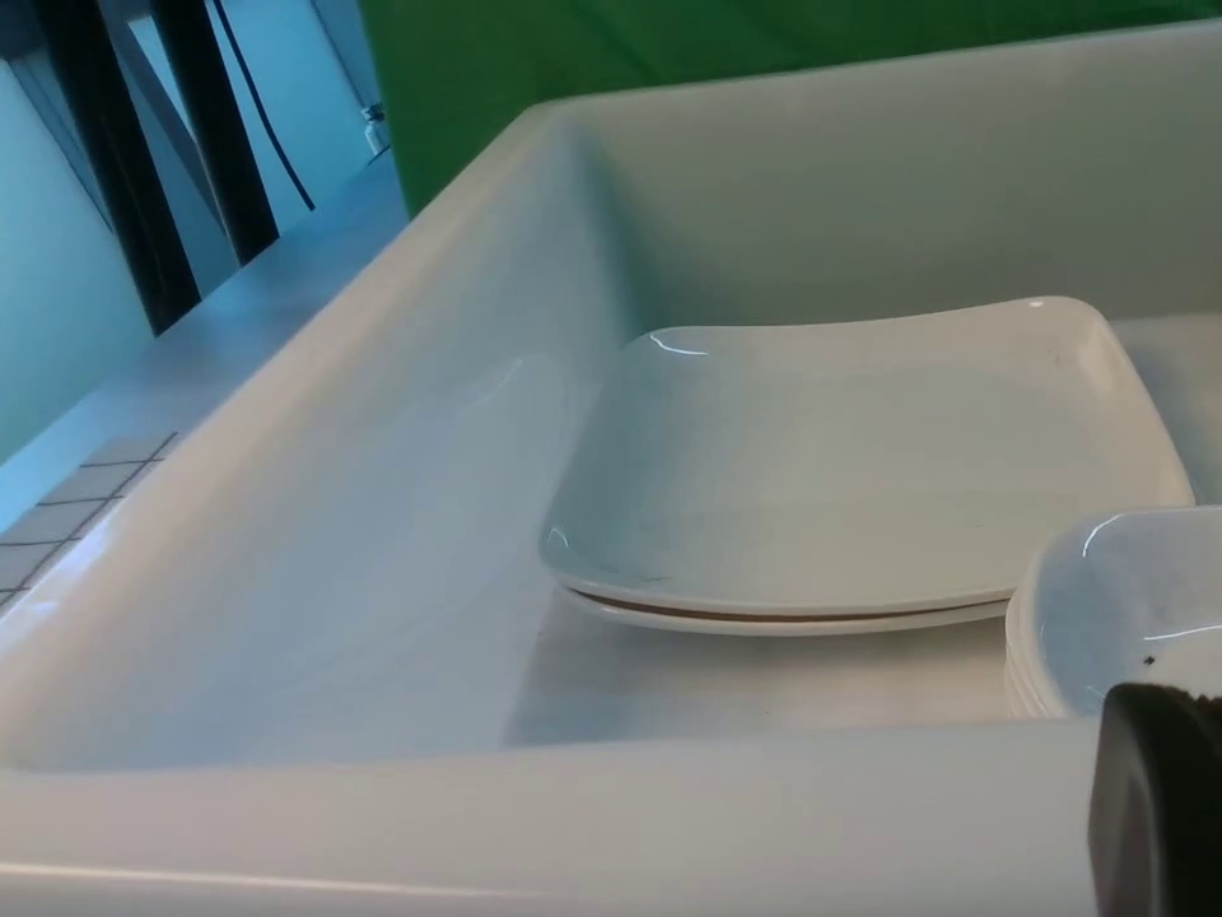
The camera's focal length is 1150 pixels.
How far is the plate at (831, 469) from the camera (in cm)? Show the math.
Physical span ≈ 24.2 cm
Opposite edges: (557, 489), (1169, 439)
Span in pixels = √((1169 − 557)² + (489 − 439)²) = 614 px
Distance = focal length × physical span ÷ span in pixels = 1150 × 24.2 ÷ 614 = 45.3 cm
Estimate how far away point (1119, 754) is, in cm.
10.7
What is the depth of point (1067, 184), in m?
0.572
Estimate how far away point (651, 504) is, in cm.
47.2
